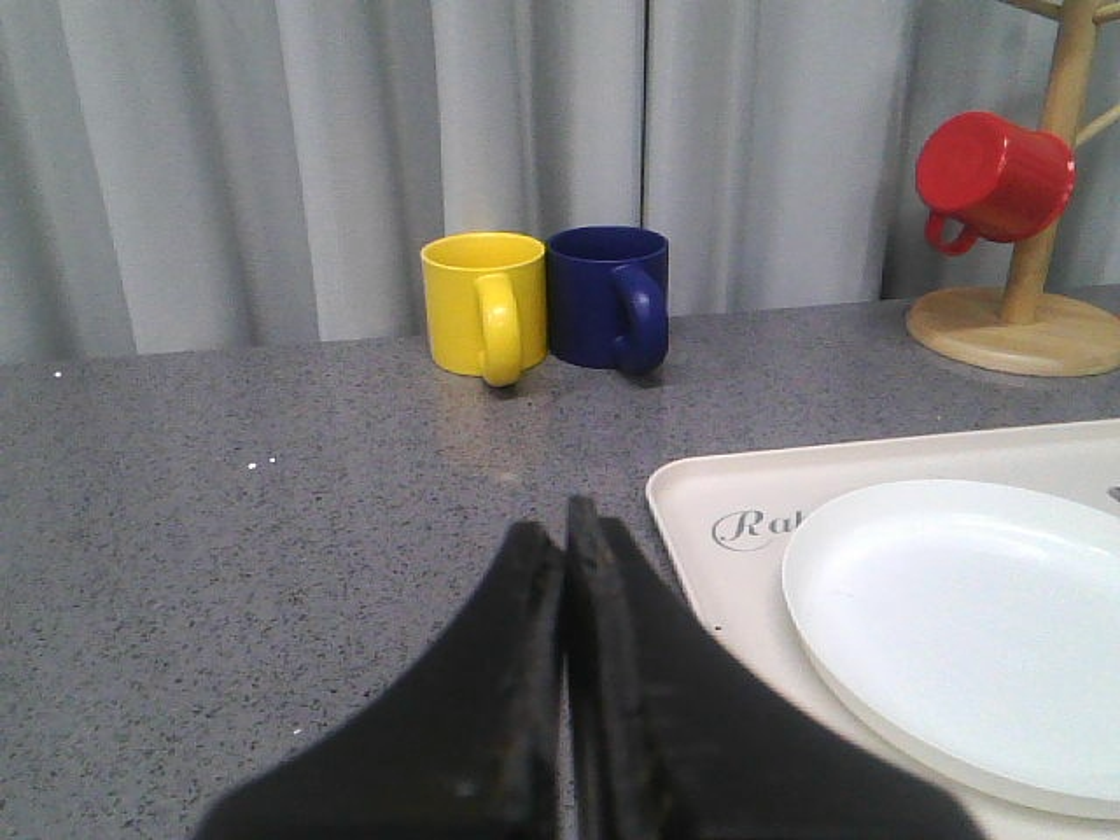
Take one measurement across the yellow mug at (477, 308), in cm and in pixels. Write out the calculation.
True span ≈ 8.2 cm
Endpoints: (428, 311), (545, 306)
Span in pixels = √((545 - 428)² + (311 - 306)²) = 117 px
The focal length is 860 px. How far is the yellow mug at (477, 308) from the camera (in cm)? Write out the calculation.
Depth = focal length · true span / span in pixels = 860 · 8.2 / 117 = 60.3 cm
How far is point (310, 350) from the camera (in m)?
0.658
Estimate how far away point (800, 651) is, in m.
0.358
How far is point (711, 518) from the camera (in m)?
0.442
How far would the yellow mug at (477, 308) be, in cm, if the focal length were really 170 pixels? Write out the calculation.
Depth = focal length · true span / span in pixels = 170 · 8.2 / 117 = 11.9 cm
